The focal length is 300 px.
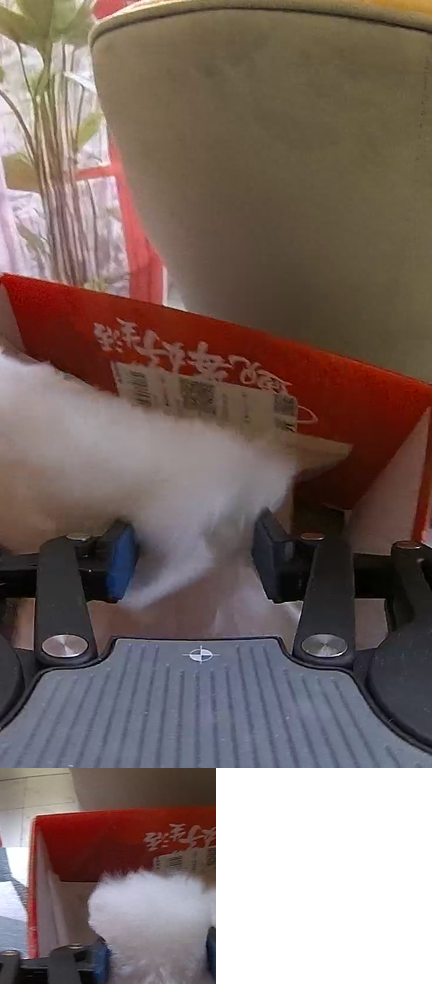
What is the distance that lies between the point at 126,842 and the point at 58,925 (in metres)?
0.092

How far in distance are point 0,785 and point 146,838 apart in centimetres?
149.6

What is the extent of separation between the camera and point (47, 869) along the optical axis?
244mm

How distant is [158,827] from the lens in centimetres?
25.4

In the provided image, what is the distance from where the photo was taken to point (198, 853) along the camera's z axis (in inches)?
11.07

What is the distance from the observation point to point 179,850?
275 mm

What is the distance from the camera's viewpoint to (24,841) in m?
1.283

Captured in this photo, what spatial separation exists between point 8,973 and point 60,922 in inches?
5.74

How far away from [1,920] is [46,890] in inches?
5.17

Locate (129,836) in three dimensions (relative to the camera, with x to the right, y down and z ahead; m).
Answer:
(0.018, -0.034, 0.256)

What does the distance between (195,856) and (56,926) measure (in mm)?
150

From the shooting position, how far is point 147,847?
0.875ft

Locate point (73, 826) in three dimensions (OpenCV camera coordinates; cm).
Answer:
(-2.8, -4.0, 24.0)

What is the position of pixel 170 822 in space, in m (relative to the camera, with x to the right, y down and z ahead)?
(0.053, -0.046, 0.252)

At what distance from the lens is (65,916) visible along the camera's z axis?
249 millimetres

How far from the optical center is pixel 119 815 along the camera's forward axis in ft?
0.788

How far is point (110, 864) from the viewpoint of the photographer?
10.79 inches
